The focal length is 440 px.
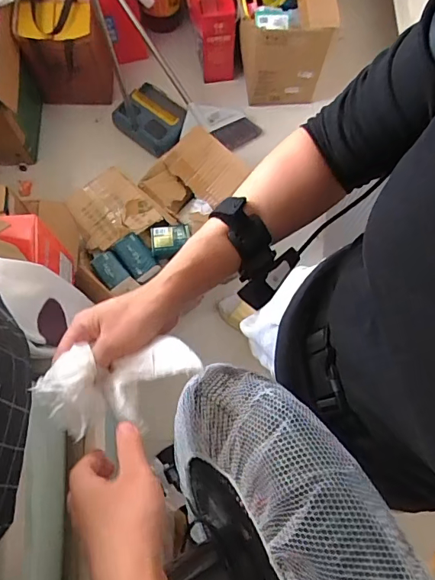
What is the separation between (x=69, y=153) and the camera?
1520mm

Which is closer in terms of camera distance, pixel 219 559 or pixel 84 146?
pixel 219 559

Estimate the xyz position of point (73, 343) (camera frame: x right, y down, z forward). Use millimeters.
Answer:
(-127, 47, 393)

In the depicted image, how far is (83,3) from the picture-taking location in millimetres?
1311

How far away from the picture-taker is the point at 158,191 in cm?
130.1

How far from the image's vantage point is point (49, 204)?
4.185 ft

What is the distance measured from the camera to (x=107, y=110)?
152.7 centimetres

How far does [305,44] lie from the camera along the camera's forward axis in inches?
56.21

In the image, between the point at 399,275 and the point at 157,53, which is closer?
the point at 399,275

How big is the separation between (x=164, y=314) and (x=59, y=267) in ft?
2.523

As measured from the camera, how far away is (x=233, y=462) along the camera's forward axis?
0.382m

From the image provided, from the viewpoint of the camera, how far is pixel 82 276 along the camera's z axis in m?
1.146

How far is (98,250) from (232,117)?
692 millimetres

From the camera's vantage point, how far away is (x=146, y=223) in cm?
114.8

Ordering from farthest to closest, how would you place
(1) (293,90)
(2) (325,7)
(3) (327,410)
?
(1) (293,90) > (2) (325,7) > (3) (327,410)

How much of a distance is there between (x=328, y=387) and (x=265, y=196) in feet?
0.608

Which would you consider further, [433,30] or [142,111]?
[142,111]

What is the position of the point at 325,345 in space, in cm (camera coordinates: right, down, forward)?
(10.0, 5.1, 41.3)

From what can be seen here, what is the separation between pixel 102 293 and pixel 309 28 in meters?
1.029

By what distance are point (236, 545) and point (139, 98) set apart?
1.396m

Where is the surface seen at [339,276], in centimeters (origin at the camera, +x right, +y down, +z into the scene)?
(11.7, -1.3, 42.5)

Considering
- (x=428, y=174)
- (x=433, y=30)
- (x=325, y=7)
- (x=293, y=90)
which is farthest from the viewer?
(x=293, y=90)

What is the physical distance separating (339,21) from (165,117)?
0.632m
